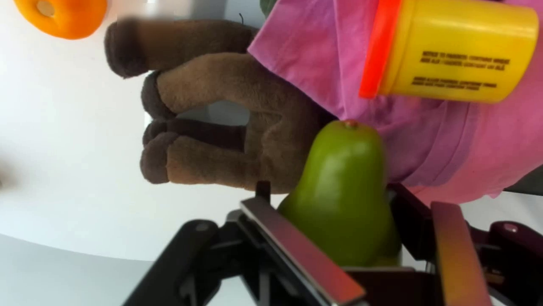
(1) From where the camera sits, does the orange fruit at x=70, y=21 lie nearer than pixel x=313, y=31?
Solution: no
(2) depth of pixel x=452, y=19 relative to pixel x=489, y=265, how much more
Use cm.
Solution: My estimate is 3.2 centimeters.
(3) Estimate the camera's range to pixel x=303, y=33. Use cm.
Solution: Pixel x=303, y=33 sits about 15.0 centimeters away.
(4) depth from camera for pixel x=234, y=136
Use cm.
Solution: That's 22.2 centimeters.
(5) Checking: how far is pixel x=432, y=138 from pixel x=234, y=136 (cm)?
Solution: Around 12.6 centimeters, point to point.
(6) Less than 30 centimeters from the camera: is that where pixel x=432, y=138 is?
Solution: yes
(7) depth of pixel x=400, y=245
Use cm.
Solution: Roughly 13.9 centimeters.
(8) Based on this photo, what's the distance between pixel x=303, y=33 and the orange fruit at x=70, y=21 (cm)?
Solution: It's about 26.1 centimeters.
